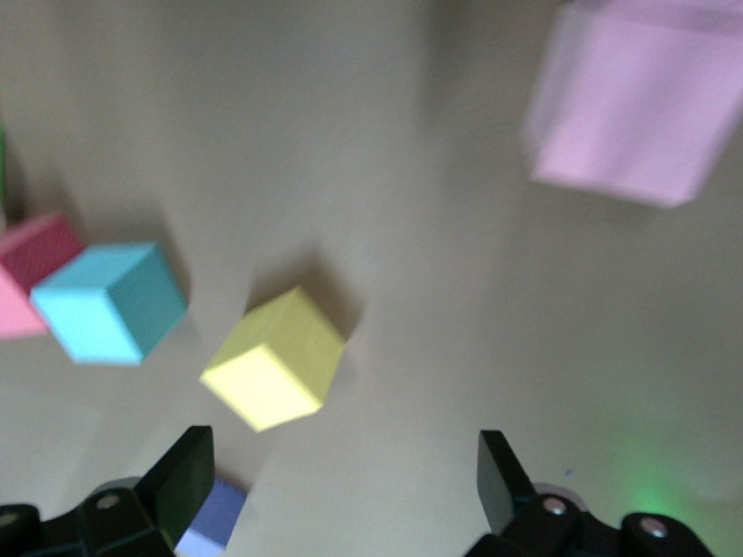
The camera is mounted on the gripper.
1. If the gripper closed right now aiming at the pink block at <633, 99>, on which side of the pink block at <633, 99>, from the camera's view, would the gripper close, left or right?
left
2. To move the pink block at <633, 99> closer to the middle of the picture, which way would it have to go, left or right?
left
3. Is it correct to say that the pink block at <633, 99> sits nearer to the camera than the yellow block at <275, 360>?
yes
